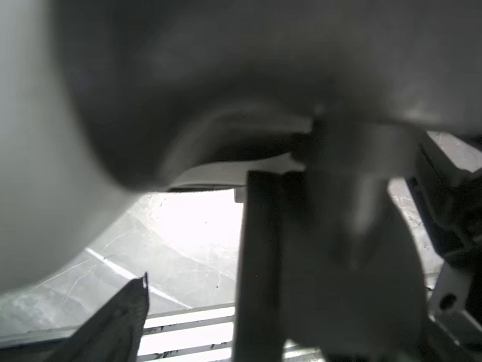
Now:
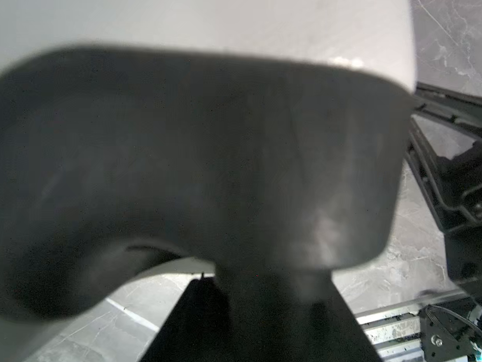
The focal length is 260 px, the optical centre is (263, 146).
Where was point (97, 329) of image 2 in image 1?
[75, 277]
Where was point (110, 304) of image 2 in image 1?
[90, 254]
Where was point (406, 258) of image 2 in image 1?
hidden
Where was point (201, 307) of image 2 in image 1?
on the gripper
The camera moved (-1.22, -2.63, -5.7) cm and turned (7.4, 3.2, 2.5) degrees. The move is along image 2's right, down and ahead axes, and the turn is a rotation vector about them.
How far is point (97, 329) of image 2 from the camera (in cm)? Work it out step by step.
In image 1: (75, 277)
Lens distortion: small, but non-square pixels can throw off triangulation
Depth by eye ≈ 28.8 cm
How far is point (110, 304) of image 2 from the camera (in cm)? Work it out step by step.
In image 1: (90, 254)
Lens distortion: small, but non-square pixels can throw off triangulation
Depth by eye ≈ 29.0 cm
